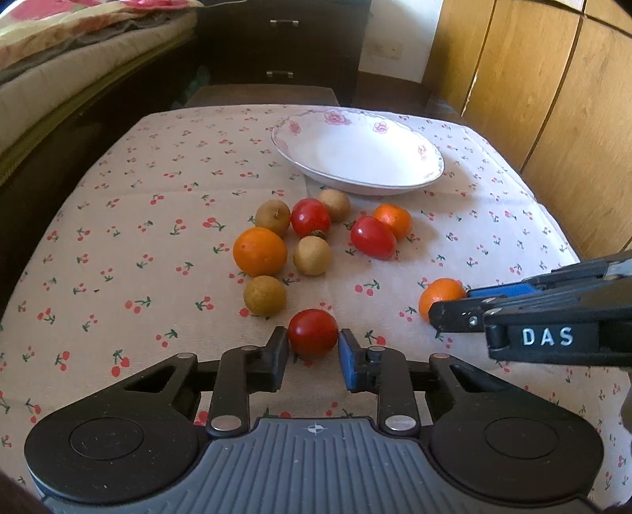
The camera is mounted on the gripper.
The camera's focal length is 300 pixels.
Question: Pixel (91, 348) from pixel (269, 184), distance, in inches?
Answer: 8.0 in.

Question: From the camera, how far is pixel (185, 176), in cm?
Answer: 26.4 cm.

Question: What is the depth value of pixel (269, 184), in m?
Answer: 0.268 m.

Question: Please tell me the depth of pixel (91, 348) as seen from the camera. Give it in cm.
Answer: 14.4 cm.

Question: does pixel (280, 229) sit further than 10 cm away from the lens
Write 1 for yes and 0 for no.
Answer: 1

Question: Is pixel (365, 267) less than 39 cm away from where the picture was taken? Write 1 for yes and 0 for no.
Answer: 1

